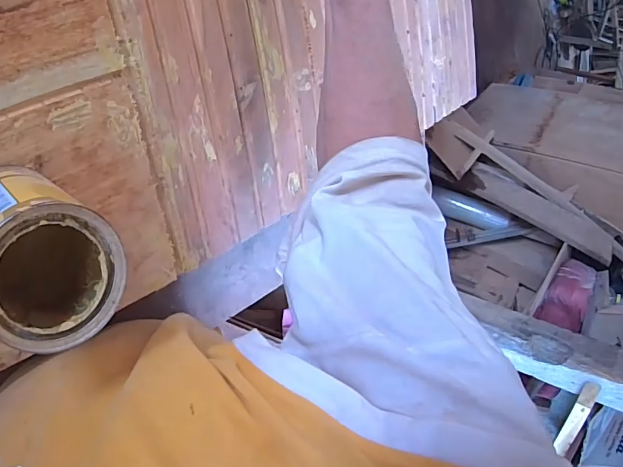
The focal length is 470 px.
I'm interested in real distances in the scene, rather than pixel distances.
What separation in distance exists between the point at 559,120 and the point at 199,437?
7.114ft

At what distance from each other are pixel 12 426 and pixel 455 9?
754mm

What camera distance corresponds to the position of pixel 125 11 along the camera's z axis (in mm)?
286

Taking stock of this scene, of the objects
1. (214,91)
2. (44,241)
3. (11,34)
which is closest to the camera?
(11,34)

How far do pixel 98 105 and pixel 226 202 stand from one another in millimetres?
150

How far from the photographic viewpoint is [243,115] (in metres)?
0.397

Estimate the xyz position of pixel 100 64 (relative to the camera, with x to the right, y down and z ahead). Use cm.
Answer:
(-14.3, -11.9, 28.5)

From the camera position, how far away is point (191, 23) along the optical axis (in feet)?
1.085

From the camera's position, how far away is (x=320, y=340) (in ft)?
0.910

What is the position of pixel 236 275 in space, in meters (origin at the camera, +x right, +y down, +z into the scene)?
(-0.093, 0.052, 0.574)

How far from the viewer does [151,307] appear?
19.06 inches

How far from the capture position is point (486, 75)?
8.809 ft

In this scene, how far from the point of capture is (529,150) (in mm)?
1792

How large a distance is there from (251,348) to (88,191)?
162 mm

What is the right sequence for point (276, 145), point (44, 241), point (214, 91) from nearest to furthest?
1. point (44, 241)
2. point (214, 91)
3. point (276, 145)

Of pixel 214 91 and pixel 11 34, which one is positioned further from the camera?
pixel 214 91

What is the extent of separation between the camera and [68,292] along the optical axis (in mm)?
272

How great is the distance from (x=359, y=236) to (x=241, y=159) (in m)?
0.159

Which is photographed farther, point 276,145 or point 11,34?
point 276,145

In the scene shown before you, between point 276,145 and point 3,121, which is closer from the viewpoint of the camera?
point 3,121

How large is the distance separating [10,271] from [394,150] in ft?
0.934

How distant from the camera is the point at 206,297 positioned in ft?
1.809

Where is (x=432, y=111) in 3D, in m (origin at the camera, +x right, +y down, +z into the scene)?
(0.183, -0.169, 0.650)
